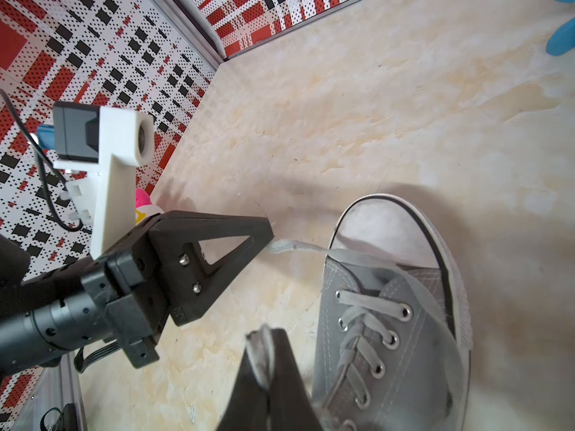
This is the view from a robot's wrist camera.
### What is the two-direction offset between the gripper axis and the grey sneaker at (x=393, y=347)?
right: 71mm; down: 36mm

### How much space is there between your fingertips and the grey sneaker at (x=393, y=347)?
85mm

